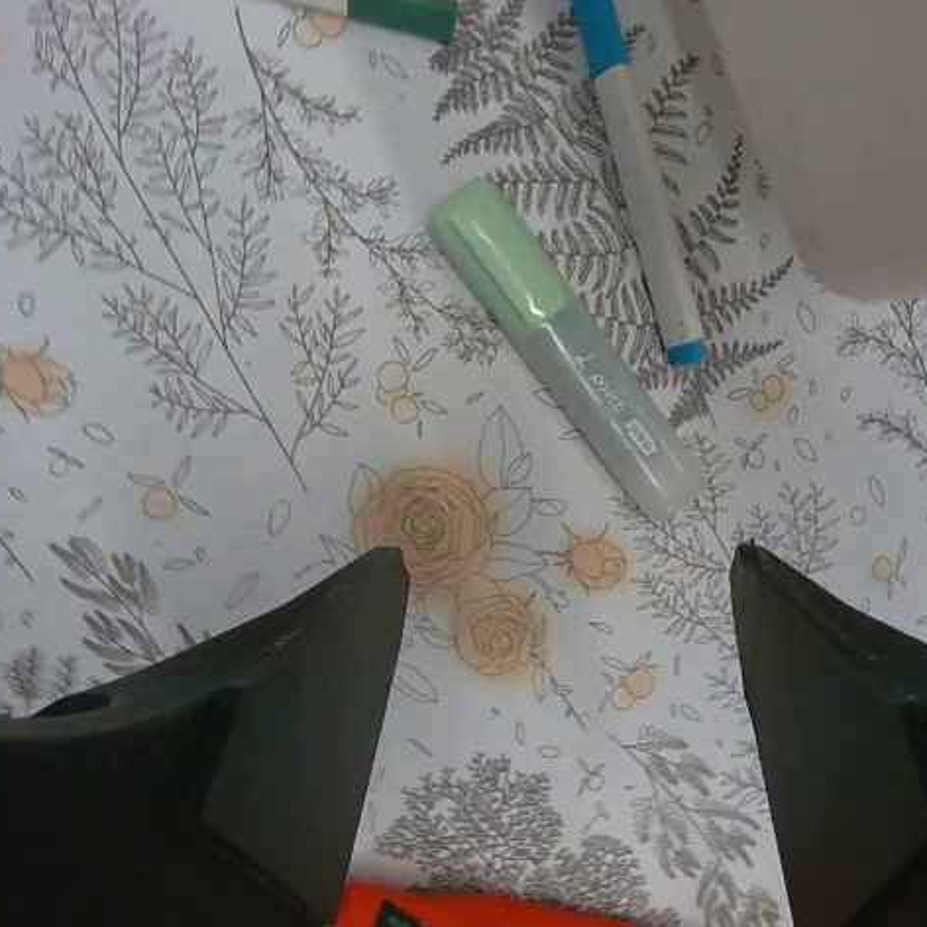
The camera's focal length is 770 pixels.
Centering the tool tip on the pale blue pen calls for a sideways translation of 2.8 centimetres to the right.
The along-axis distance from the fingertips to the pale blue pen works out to 12.2 centimetres.
